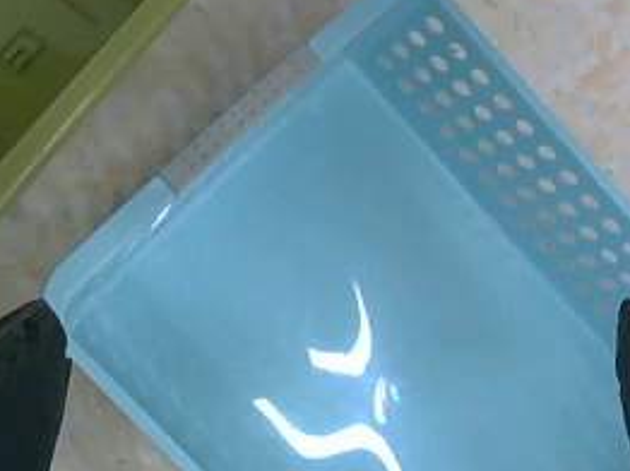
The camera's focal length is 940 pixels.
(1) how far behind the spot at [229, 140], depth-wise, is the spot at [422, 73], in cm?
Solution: approximately 8.2 centimetres
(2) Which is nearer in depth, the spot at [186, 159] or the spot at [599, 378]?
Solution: the spot at [186, 159]
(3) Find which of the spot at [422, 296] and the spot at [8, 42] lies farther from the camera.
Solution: the spot at [422, 296]
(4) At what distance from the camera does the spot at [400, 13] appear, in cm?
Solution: approximately 40.0 centimetres
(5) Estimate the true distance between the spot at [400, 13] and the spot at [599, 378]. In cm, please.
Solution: approximately 21.8 centimetres
